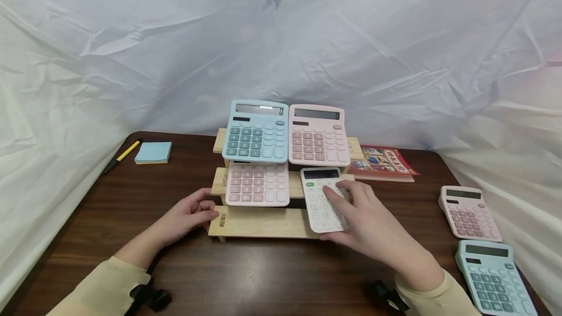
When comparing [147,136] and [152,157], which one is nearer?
[152,157]

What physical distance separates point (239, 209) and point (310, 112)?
10.72 inches

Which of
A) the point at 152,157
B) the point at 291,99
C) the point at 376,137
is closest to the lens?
the point at 291,99

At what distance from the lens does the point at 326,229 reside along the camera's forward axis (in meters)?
0.363

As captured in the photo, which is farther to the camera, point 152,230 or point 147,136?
point 147,136

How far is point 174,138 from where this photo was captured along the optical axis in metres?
0.711

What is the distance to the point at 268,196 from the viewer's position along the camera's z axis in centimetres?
38.0

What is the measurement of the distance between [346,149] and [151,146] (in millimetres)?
519

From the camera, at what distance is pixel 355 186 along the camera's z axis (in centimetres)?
36.0

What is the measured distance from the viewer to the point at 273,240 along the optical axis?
44.0cm

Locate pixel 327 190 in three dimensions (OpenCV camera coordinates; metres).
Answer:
(0.091, 0.073, 0.394)

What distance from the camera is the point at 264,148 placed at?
377mm

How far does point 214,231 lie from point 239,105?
282 millimetres

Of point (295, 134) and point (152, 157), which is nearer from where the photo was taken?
point (295, 134)

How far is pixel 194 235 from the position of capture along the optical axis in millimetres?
433

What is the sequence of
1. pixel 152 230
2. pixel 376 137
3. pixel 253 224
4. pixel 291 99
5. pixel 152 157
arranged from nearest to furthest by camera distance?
pixel 152 230, pixel 253 224, pixel 291 99, pixel 152 157, pixel 376 137

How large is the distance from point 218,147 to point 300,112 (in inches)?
7.25

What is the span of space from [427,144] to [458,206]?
0.723ft

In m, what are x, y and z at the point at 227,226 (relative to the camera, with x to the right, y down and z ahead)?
(-0.104, 0.154, 0.405)

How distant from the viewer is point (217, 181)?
0.404 m

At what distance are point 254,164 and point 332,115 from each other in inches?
7.89

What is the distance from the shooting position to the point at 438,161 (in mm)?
666

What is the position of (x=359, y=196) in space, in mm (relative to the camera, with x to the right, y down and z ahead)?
(136, 76, 348)
